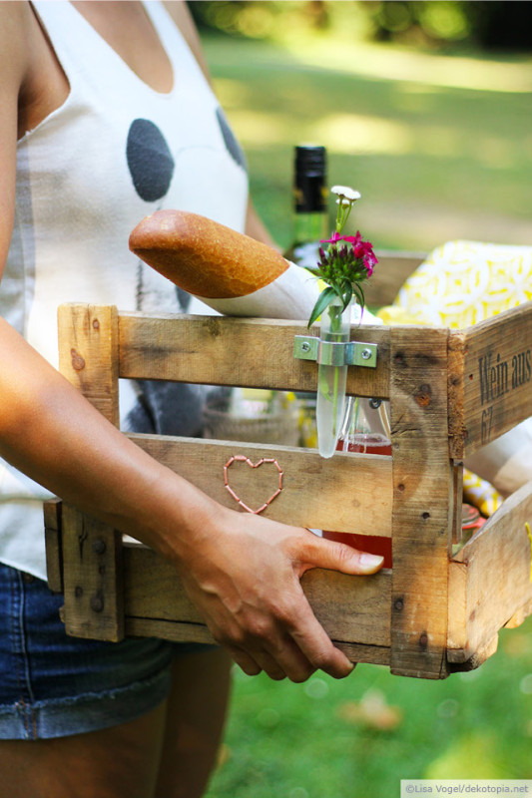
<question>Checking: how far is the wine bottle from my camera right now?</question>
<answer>6.0ft</answer>
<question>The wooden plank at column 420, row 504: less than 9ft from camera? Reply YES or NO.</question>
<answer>YES</answer>
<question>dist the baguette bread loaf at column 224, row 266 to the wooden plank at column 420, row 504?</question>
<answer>0.9ft</answer>
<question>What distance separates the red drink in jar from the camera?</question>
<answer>4.8ft</answer>
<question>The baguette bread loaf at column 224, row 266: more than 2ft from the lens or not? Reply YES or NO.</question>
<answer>YES</answer>
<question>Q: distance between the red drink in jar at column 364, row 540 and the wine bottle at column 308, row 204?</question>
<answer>1.7ft</answer>
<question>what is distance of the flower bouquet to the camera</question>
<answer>4.4ft</answer>
